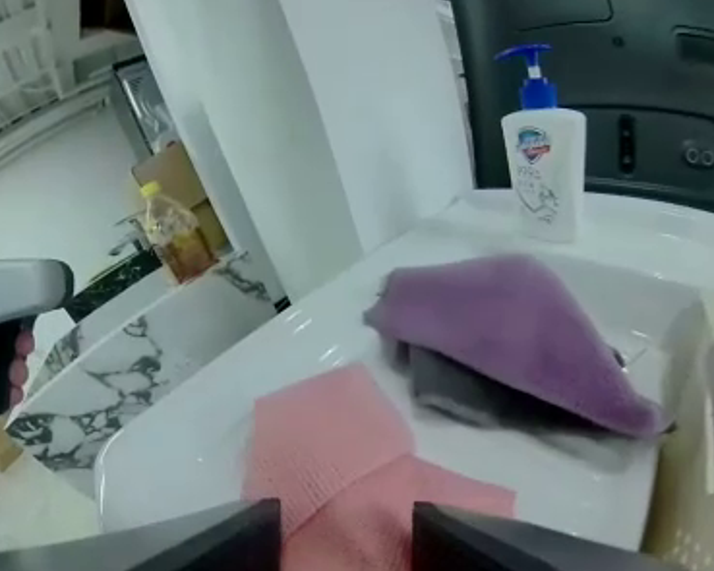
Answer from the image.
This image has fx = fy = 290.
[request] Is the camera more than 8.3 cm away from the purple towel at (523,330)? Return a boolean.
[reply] true
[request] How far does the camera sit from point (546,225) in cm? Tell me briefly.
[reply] It's about 24.6 cm away.
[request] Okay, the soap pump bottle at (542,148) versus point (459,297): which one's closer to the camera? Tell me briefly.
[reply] Point (459,297) is nearer the lens.
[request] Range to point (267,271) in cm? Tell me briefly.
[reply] I'd estimate 48.8 cm.
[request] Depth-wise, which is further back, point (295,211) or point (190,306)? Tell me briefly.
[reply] Point (190,306) is farther.
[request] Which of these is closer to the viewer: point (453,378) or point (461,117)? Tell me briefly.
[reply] Should be point (453,378).
